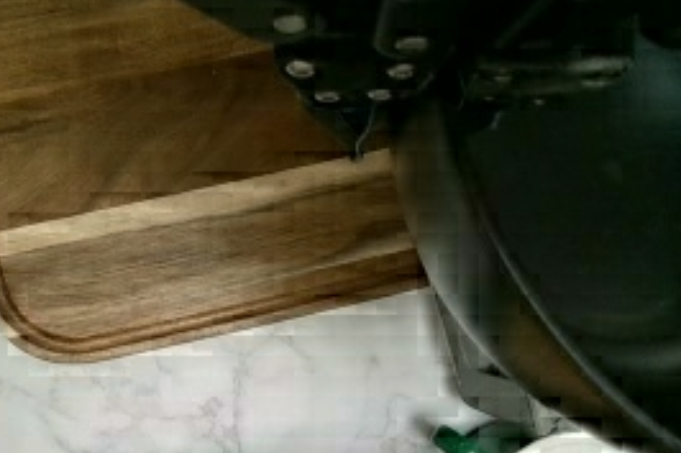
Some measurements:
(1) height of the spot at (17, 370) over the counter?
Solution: Its height is 0.000m.
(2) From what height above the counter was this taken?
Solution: The camera is at 0.491m.
